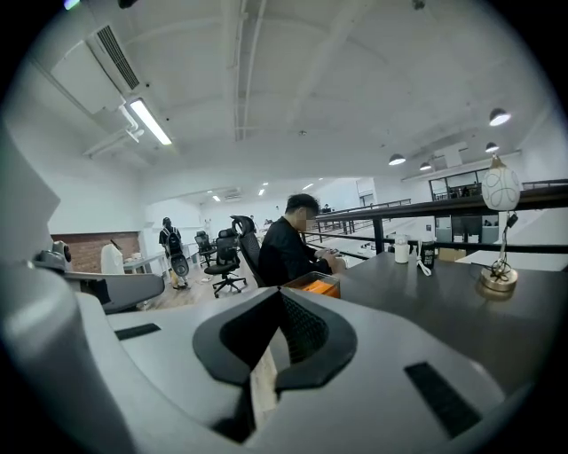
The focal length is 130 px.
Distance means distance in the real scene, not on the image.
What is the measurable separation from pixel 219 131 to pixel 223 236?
8.262 feet

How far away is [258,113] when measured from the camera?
2.512 m

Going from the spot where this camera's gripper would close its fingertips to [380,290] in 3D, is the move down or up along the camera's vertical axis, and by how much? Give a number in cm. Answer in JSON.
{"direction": "down", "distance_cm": 18.8}

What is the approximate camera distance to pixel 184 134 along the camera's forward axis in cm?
234.6

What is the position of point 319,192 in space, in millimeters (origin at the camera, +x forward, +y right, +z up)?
(4917, 1423, 1172)

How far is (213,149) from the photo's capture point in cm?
299.5

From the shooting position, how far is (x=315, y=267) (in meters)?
0.729

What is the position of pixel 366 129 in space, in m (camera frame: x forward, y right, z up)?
(3.202, 2.588, 2.903)

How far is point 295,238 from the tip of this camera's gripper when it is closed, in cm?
68.1

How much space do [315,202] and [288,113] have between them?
300.5 centimetres

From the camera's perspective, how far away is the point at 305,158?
3.588m

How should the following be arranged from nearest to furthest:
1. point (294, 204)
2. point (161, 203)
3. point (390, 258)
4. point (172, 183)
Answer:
1. point (390, 258)
2. point (294, 204)
3. point (172, 183)
4. point (161, 203)

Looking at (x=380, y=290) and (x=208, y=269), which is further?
(x=208, y=269)

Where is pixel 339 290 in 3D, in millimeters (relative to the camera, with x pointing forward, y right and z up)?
(380, 180, -211)

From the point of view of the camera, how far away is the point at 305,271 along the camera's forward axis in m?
0.678

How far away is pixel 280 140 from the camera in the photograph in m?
3.386

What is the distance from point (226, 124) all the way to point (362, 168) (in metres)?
4.253

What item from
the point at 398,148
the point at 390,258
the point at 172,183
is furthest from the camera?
the point at 398,148

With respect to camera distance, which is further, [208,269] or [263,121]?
[263,121]

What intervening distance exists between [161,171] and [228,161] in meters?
1.852

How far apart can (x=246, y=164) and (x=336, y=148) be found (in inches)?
109.19

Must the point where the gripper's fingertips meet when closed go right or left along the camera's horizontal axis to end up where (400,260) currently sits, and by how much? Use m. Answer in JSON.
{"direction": "right", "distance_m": 0.589}

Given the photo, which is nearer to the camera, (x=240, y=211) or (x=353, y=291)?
(x=353, y=291)

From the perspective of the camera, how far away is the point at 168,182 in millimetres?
2745

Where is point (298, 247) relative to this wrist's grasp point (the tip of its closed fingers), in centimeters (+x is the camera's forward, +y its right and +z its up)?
(64.0, 9.9, -8.3)

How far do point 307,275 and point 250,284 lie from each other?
2.205 m

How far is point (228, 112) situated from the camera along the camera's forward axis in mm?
2178
